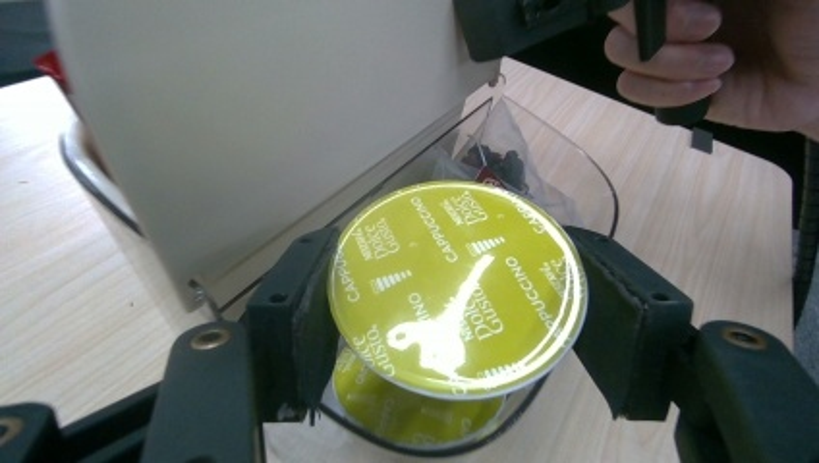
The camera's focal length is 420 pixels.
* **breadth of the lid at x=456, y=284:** 4.8 centimeters
